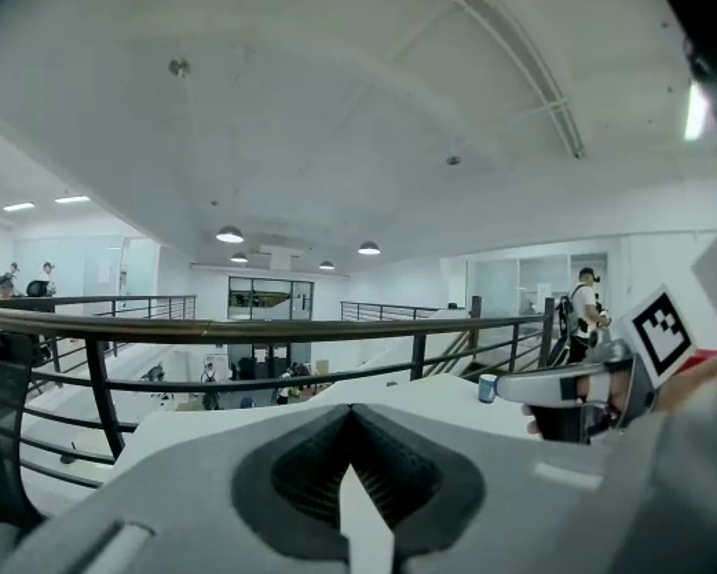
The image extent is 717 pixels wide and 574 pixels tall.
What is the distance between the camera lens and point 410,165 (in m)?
3.69

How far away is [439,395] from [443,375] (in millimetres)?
249

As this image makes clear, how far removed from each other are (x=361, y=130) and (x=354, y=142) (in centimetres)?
29.4

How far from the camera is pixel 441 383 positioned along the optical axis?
0.86 m

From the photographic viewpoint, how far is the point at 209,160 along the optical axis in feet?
10.05

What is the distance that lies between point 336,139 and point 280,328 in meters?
3.59

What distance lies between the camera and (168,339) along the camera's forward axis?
522mm

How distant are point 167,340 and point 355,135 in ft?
12.22

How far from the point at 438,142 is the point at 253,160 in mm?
3281

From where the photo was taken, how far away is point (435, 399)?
0.70 meters

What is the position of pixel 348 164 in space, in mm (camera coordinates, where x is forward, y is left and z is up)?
(3738, 171, 2367)

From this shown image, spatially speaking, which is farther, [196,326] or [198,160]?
[198,160]

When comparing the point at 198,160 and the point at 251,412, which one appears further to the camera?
the point at 198,160

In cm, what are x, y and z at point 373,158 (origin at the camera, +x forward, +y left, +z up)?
(358.9, -29.1, 239.0)

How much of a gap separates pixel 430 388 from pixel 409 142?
375.5 cm

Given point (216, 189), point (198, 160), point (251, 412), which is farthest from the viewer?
point (216, 189)

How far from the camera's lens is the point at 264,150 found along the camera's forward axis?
10.455 feet

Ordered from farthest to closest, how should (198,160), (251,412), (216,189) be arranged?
(216,189)
(198,160)
(251,412)

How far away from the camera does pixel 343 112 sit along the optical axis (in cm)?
259.7

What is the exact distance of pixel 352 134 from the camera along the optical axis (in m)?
3.02

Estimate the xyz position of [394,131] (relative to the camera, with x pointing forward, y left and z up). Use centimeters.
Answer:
(293.5, -58.1, 249.9)

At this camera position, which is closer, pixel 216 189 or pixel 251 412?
pixel 251 412

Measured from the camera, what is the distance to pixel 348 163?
3.71 m
